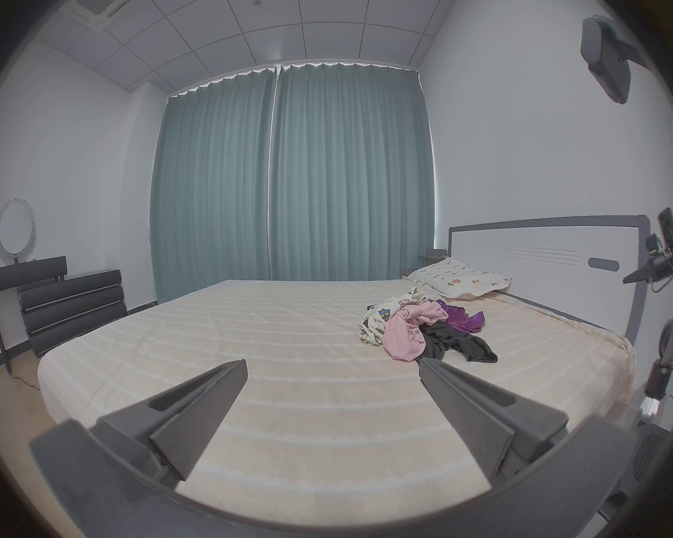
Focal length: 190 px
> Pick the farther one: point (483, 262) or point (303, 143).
point (303, 143)
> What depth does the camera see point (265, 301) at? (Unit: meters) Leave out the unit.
0.93
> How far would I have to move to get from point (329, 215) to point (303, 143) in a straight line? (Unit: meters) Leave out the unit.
0.79
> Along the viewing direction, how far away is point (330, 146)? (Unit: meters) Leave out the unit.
1.68
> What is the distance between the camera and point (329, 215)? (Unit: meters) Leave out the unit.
1.78
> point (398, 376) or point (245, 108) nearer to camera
point (398, 376)
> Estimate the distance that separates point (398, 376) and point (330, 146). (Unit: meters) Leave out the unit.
1.97
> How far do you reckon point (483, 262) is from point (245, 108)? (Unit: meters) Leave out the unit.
2.70
